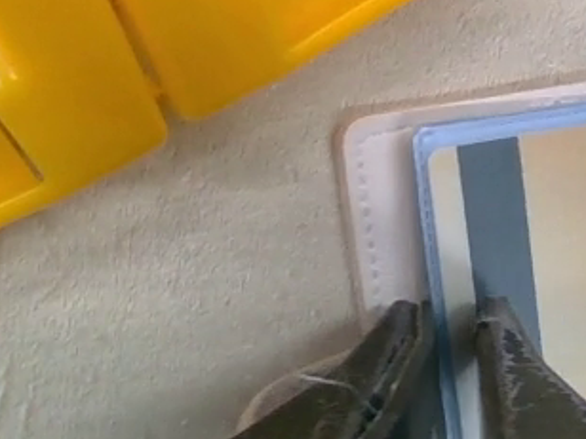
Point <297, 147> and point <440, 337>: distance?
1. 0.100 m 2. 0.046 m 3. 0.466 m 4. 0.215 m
2. 0.046 m
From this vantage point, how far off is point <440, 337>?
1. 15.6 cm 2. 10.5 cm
1. 15.6 cm
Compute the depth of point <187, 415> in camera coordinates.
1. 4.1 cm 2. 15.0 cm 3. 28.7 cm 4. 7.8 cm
2. 15.0 cm
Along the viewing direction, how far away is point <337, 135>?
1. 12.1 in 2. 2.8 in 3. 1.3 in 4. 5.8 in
4. 5.8 in
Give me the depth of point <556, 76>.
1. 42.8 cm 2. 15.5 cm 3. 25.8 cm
2. 15.5 cm
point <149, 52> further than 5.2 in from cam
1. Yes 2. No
2. No
